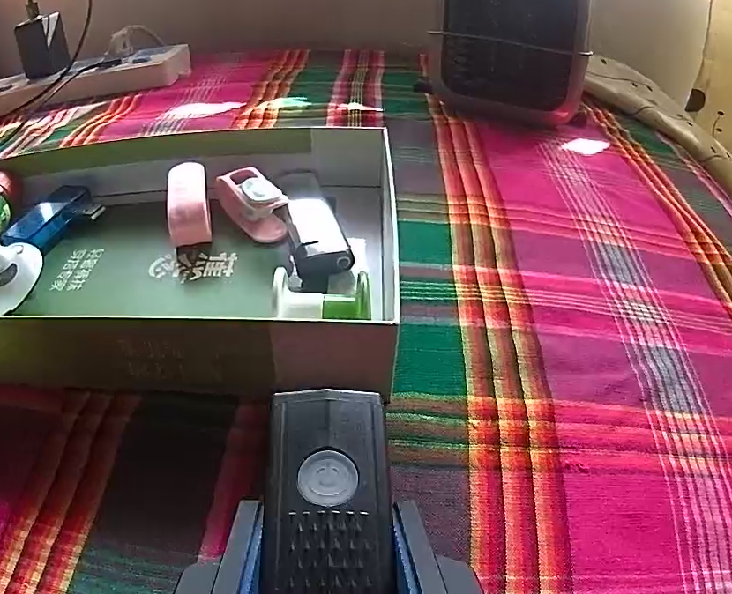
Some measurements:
How far is the surface at <62, 37> to the surface at <253, 322>? Use a full sentence. distance from the surface at <62, 37> to the surface at <253, 322> is roughly 51.3 centimetres
How far is it from the surface at <684, 214> over to the surface at <475, 263>? Use a full sentence. The Euclidean distance from the surface at <684, 214> to the surface at <475, 263> measures 16.9 centimetres.
which is nearer, the surface at <378, 11> or the surface at <475, 263>
Use a full sentence. Out of the surface at <378, 11> and the surface at <475, 263>, closest to the camera is the surface at <475, 263>.
How far are the surface at <220, 196> and the surface at <378, 11> from each other? Use a full sentence. distance from the surface at <220, 196> to the surface at <378, 11> is roughly 39.6 centimetres
